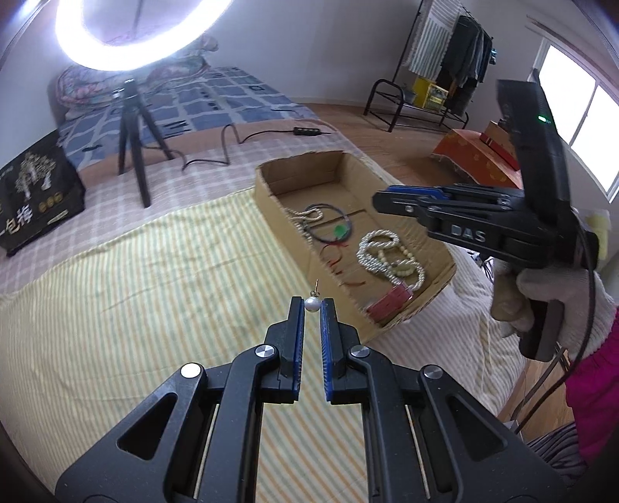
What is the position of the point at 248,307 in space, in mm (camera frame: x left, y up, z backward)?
(65, -67, -240)

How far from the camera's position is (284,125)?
54.5 centimetres

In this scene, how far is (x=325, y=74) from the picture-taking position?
1535 millimetres

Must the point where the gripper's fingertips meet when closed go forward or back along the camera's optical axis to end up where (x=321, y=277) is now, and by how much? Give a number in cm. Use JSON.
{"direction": "forward", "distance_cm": 10.4}

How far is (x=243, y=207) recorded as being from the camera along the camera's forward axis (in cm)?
33.1

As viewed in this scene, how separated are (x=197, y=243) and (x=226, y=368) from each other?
23.8 cm

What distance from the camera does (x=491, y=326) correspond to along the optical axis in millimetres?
283

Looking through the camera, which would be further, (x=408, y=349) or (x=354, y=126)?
(x=354, y=126)

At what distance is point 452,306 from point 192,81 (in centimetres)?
119.2

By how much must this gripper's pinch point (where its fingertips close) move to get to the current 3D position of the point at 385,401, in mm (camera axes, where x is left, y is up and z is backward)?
(-21, -9, 76)

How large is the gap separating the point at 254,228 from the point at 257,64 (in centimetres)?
152.9

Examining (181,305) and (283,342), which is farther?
(181,305)

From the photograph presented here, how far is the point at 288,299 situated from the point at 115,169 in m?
0.42

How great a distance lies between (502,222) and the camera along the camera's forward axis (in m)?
0.09

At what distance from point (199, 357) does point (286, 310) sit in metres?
0.11

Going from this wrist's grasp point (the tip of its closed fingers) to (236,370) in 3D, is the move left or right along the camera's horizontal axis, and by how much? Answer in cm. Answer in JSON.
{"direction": "left", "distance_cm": 2.3}

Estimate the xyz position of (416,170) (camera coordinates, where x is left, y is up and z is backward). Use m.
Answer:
(-0.644, 0.449, -1.299)

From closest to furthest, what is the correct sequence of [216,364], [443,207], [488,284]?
[443,207] < [216,364] < [488,284]

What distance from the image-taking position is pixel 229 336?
0.22 meters

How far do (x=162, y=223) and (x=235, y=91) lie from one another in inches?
29.66

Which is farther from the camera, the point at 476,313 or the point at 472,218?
the point at 476,313

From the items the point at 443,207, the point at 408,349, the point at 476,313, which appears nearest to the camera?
the point at 443,207

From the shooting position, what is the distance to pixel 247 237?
0.30m

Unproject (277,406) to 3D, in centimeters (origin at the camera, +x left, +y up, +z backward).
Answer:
(3.0, -15.0, -18.3)

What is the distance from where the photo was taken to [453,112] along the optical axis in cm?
183.5

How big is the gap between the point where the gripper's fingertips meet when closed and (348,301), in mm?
87

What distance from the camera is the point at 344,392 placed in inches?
2.55
